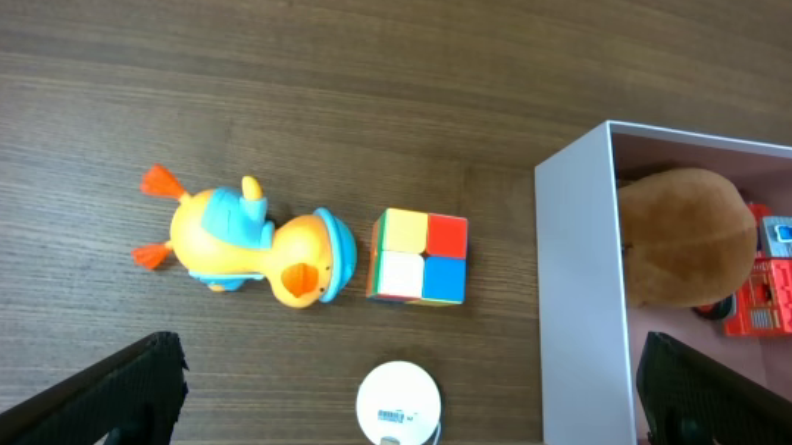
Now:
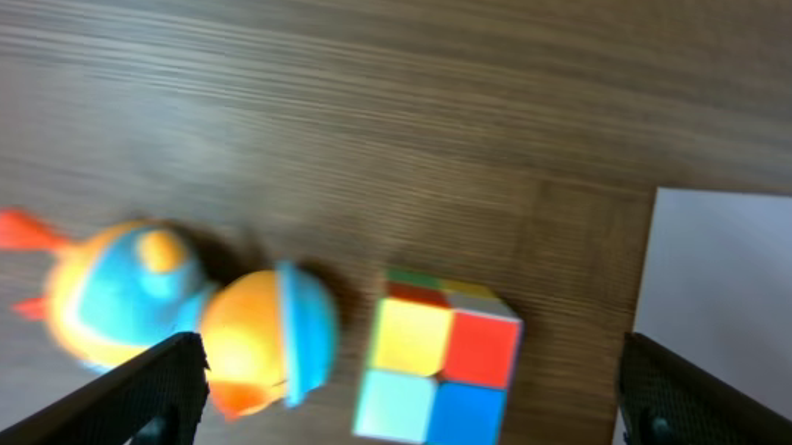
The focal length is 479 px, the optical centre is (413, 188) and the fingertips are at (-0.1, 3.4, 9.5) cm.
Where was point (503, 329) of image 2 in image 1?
[458, 223]
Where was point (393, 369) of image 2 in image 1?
[396, 250]
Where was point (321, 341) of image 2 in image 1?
[348, 248]
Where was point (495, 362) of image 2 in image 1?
[457, 242]
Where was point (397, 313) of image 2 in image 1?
[396, 217]
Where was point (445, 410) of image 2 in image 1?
[431, 274]
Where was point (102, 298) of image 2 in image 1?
[216, 213]
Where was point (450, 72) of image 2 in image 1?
[404, 107]
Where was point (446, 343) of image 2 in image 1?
[426, 234]
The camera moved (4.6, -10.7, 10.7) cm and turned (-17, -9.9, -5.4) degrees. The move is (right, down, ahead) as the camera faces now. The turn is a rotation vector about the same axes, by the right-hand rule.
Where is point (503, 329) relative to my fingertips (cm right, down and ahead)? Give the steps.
Match in image 1: (458, 223)
Lens distortion: small
Corrected for the turn = (458, 223) rotated by (17, 9.9, 5.4) degrees = (549, 86)
Parallax in y = 86 - 329 = -243 px
Pixels from centre = 86 - 188 = -102 px
Depth = (focal length * move down - pixels from centre * move ahead) / parallax = (479 * (-10.7) - (-102) * 10.7) / (-243) = (-5125.3 - (-1091.4)) / (-243) = -4033.9 / (-243) = 16.6 cm
Right of the camera = (x - centre x) * depth / focal length = (503 - 413) * 16.6 / 479 = 3.1 cm
Down from the camera = (y - centre y) * depth / focal length = (329 - 188) * 16.6 / 479 = 4.9 cm
Offset = (right, down, depth) - fingertips = (3.1, 4.9, 16.6) - (-0.1, 3.4, 9.5) = (3.2, 1.5, 7.1) cm
If I closed now, would that point be between the fingertips? no
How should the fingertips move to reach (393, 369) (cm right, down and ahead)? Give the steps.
Match in image 1: (396, 250)
Lens distortion: small
Corrected for the turn = (396, 250) rotated by (17, 9.9, 5.4) degrees = (481, 109)
Parallax in y = 109 - 369 = -260 px
Pixels from centre = 109 - 188 = -79 px
Depth = (focal length * move down - pixels from centre * move ahead) / parallax = (479 * (-10.7) - (-79) * 10.7) / (-260) = (-5125.3 - (-845.3)) / (-260) = -4280 / (-260) = 16.5 cm
Right of the camera = (x - centre x) * depth / focal length = (393 - 413) * 16.5 / 479 = -0.7 cm
Down from the camera = (y - centre y) * depth / focal length = (369 - 188) * 16.5 / 479 = 6.2 cm
Offset = (right, down, depth) - fingertips = (-0.7, 6.2, 16.5) - (-0.1, 3.4, 9.5) = (-0.6, 2.8, 7.0) cm
If I closed now, would that point be between the fingertips? no
